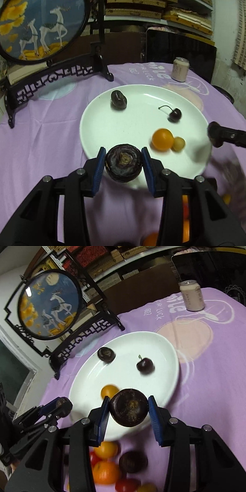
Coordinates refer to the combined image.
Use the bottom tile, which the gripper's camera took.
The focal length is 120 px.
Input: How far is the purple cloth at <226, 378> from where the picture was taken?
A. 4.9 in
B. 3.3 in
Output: A
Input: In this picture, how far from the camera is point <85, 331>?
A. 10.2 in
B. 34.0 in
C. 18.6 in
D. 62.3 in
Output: C
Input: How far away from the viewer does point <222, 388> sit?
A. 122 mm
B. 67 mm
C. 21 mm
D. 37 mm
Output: A
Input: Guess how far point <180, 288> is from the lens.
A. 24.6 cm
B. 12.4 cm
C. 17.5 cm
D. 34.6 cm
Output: A
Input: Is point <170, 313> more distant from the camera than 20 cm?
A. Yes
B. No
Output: A
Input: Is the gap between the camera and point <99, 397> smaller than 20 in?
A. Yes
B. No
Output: A
